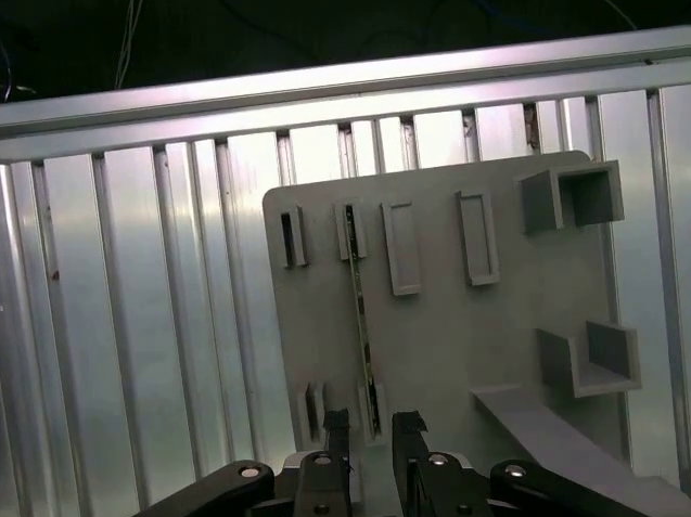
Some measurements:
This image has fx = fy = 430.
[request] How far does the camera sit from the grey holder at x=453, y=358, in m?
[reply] Close to 0.268 metres.
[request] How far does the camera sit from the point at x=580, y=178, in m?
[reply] Close to 0.247 metres.
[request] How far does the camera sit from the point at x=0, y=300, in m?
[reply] Close to 0.276 metres.
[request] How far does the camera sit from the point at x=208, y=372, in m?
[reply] Close to 0.278 metres.
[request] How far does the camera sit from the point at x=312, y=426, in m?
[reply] Close to 0.252 metres.
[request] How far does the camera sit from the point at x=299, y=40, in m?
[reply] Close to 1.093 metres.
